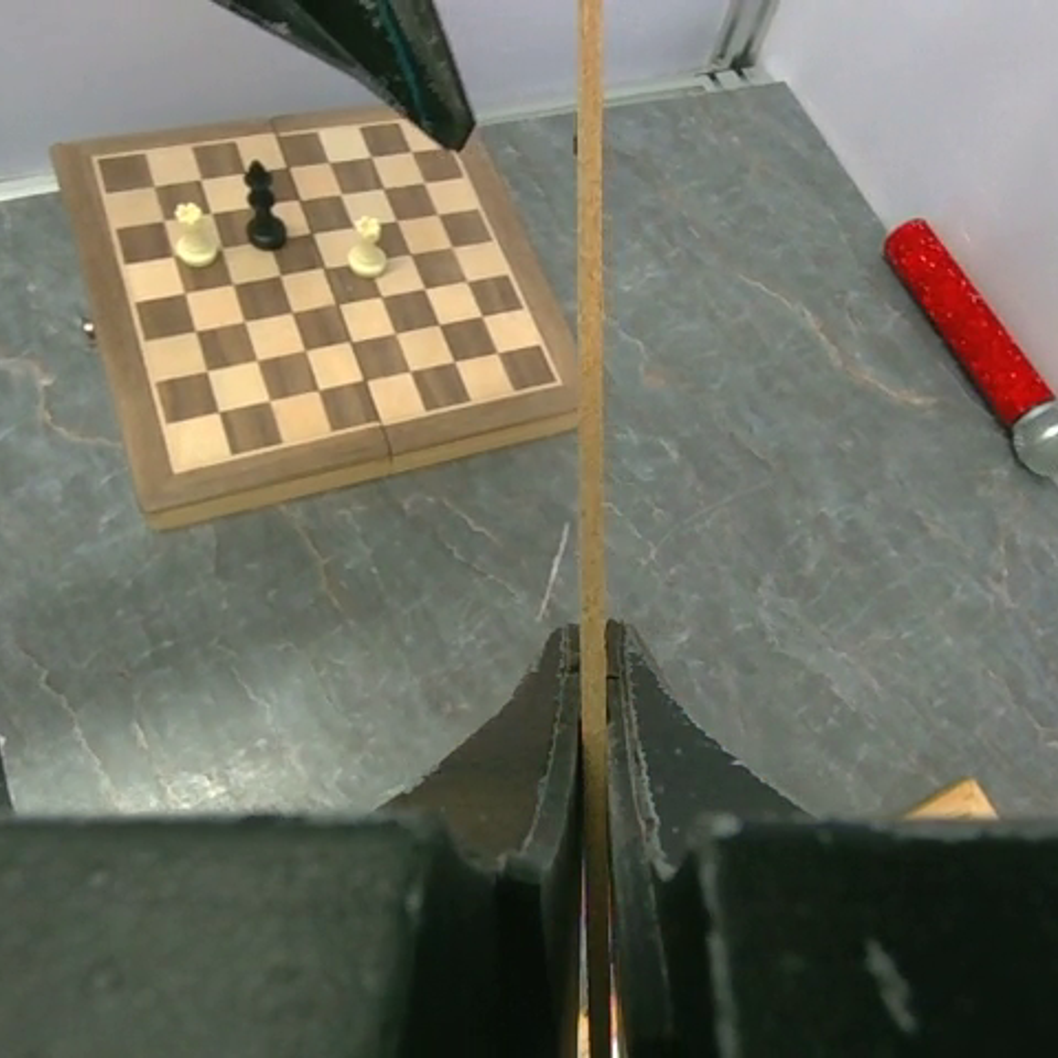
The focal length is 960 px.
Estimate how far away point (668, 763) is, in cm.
8.9
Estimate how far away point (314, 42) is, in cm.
22.9
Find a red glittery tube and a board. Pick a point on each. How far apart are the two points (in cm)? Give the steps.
Red glittery tube: pixel (1045, 430), depth ≈ 67.4 cm
Board: pixel (307, 380), depth ≈ 58.7 cm
Offset in the image plane ≈ 49.8 cm
Depth offset = 67.4 - 58.7 = 8.7 cm
Straight-line distance = √(offset in the image plane² + depth offset²) = √(49.8² + 8.7²) = 50.6 cm
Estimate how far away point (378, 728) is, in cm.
52.9
